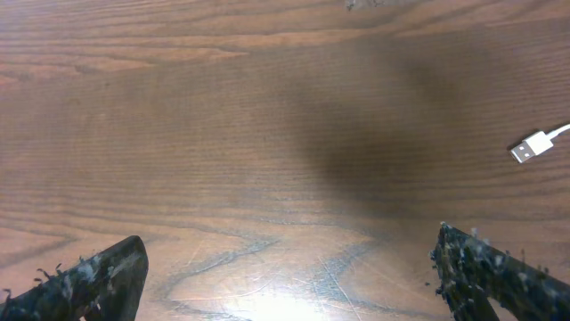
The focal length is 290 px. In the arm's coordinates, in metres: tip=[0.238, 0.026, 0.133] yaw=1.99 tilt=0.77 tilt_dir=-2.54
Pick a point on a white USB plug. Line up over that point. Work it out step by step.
White USB plug: pixel (533, 147)
Spot straight below the gripper: (315, 260)
Gap right in the image ≈ 0.167 m
Gap up in the image ≈ 0.081 m
Image right, in the arm's axes = (cos(yaw), sin(yaw)) = (cos(1.99), sin(1.99)) = (-0.407, 0.913)
Image up, in the arm's axes = (-sin(yaw), cos(yaw)) = (-0.913, -0.407)
Move = gap right × image right + gap up × image up = 0.167 × (-0.407, 0.913) + 0.081 × (-0.913, -0.407) = (-0.142, 0.120) m
Goal = tip + move = (0.238, 0.026) + (-0.142, 0.120) = (0.096, 0.146) m
Distance to move = √((-0.142)² + 0.120²) = 0.186 m
Lined up before the move (within 0.02 m)? 0.186 ≥ 0.02, so no
